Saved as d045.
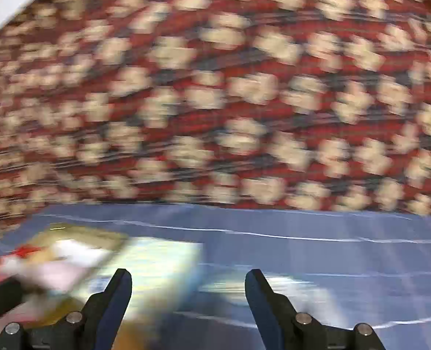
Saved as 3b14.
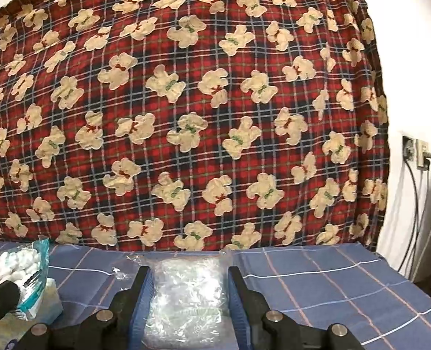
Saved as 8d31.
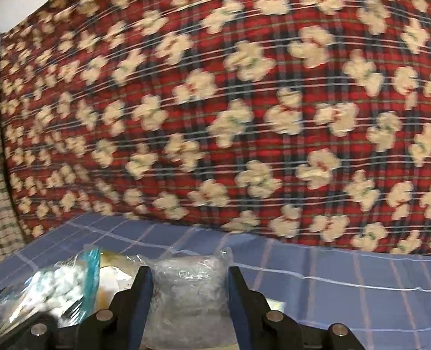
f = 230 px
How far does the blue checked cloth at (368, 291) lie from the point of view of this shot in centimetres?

26.1

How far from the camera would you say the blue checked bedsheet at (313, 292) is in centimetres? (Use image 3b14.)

28.4

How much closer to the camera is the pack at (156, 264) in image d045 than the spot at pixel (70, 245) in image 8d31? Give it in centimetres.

19.7

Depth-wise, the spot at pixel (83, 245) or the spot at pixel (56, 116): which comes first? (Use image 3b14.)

spot at pixel (56, 116)

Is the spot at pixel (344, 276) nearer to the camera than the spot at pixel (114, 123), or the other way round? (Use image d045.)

spot at pixel (344, 276)

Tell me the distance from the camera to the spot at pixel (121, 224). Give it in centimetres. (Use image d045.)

43.1

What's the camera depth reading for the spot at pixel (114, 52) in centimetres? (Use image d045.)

40.5

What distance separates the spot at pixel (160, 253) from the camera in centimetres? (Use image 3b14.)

40.5

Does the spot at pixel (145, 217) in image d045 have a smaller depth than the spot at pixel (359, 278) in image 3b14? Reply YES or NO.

NO.

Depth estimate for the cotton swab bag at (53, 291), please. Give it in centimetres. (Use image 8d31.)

8.2

